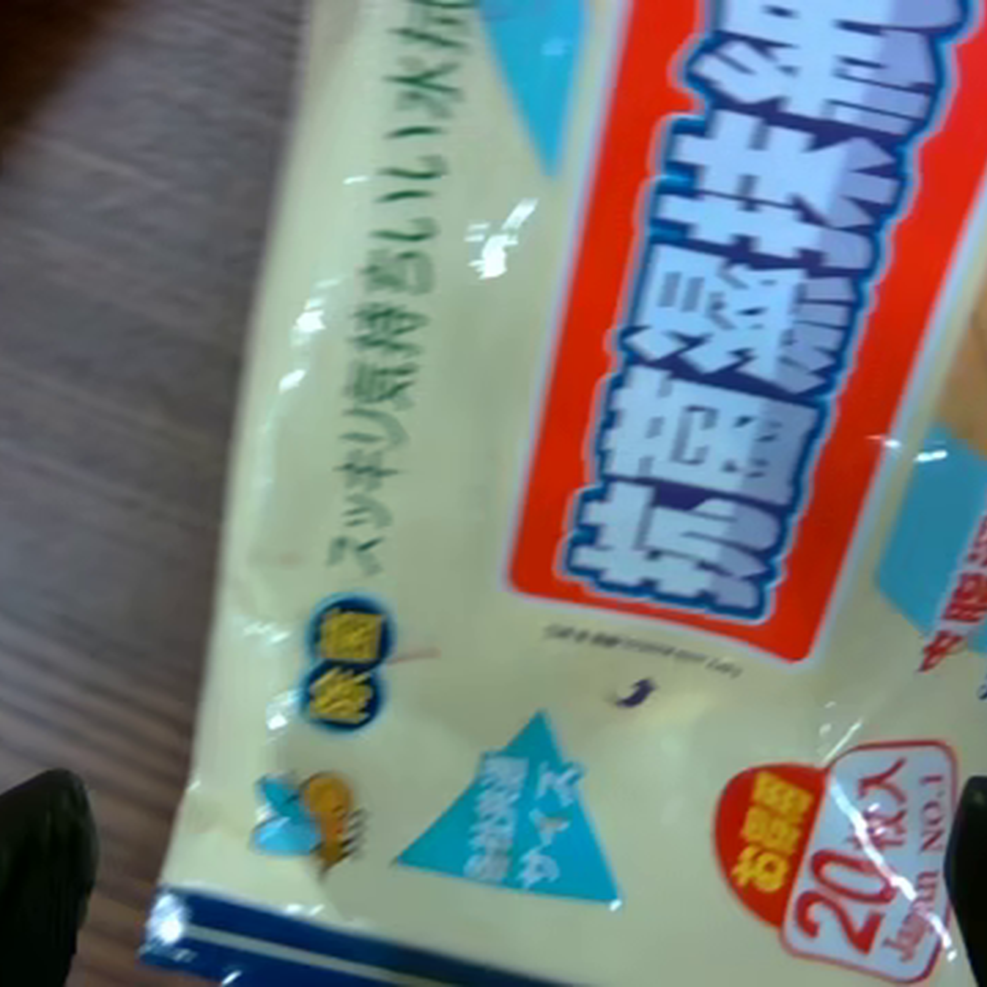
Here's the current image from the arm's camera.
- the packet located at [738, 264] depth (inches): 4.2
- gripper-frame in-plane fingertip move to the packet located at [738, 264] (inches): right: 1.0 / up: 2.0
